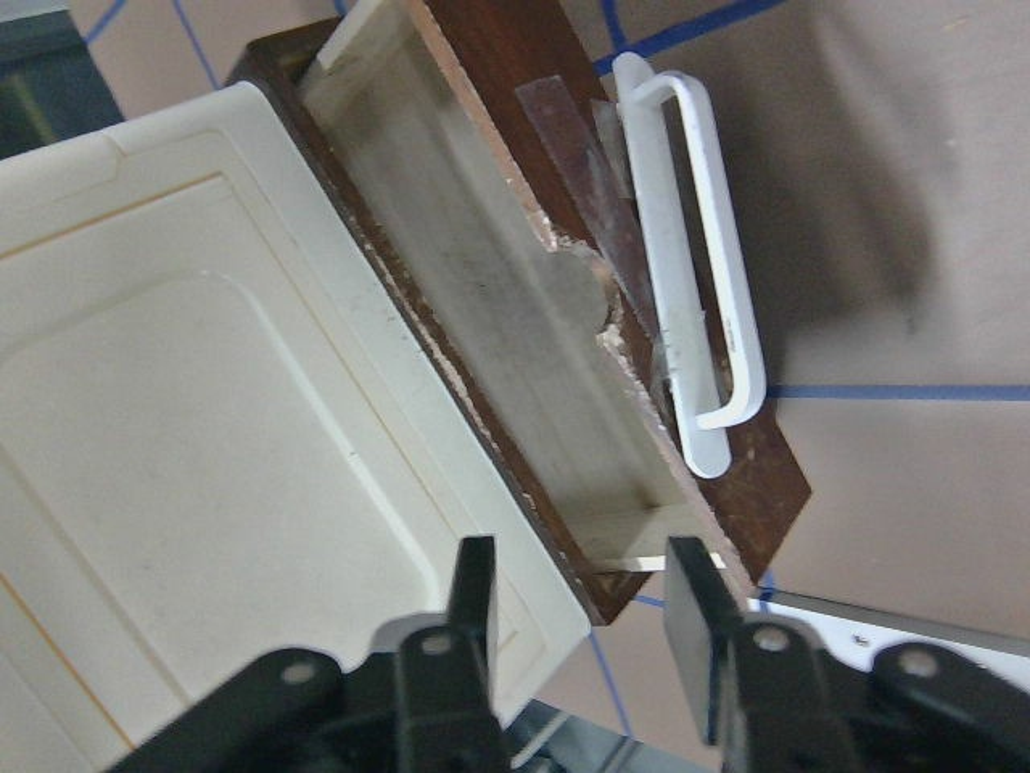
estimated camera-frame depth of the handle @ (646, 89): 340mm.
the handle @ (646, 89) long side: 160mm.
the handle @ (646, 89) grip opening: 38mm.
